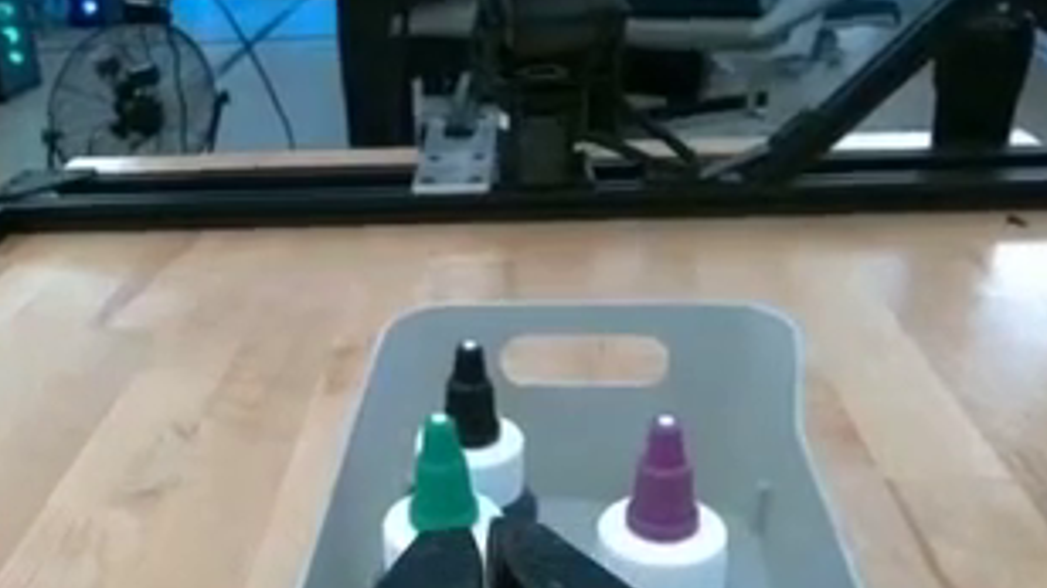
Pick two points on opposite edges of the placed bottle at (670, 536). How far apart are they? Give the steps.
Actual size ≈ 2.8 cm
Endpoints: (601, 545), (726, 530)
Size in the image = √((726 − 601)² + (545 − 530)²) = 126 px
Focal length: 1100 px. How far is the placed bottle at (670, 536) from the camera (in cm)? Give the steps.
Depth = focal length × actual size / size in the image = 1100 × 2.8 / 126 = 24.4 cm
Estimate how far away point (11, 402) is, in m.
0.530
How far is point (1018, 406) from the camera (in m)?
0.469
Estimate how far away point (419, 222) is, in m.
0.716
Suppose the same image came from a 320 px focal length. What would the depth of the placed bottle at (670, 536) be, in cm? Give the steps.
Depth = focal length × actual size / size in the image = 320 × 2.8 / 126 = 7.1 cm
